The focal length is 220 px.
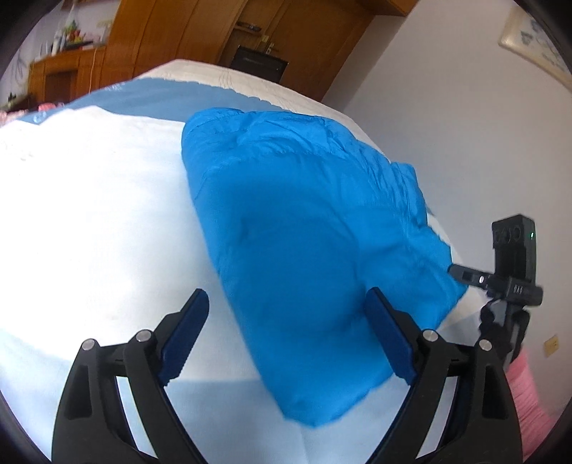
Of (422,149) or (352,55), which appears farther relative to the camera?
(352,55)

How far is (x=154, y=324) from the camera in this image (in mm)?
114

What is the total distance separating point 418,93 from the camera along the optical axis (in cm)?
109.3

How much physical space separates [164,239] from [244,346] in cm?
10.5

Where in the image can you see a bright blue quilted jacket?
(304, 250)

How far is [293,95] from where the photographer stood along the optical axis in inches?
31.20

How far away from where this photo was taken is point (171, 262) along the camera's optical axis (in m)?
0.150

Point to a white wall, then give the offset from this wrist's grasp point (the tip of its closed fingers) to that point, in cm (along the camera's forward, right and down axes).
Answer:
[447,125], offset (79.9, 97.7, -69.6)

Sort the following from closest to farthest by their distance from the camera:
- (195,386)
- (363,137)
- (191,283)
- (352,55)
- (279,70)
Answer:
(195,386) → (191,283) → (363,137) → (279,70) → (352,55)

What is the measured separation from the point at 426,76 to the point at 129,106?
173.3 centimetres

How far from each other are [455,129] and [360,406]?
142.5 centimetres

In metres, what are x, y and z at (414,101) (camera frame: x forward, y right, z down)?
(1.133, 0.910, -0.942)

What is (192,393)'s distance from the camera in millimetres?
98

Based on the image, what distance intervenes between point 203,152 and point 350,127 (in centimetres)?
84.1

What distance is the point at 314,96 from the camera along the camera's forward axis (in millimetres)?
2192

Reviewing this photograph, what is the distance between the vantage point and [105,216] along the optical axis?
0.139m

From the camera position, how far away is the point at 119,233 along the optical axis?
13.9 cm

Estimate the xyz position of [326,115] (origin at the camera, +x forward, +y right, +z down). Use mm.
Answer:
(771, 159, -476)

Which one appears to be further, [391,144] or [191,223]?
[391,144]

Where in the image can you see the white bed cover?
(89, 214)
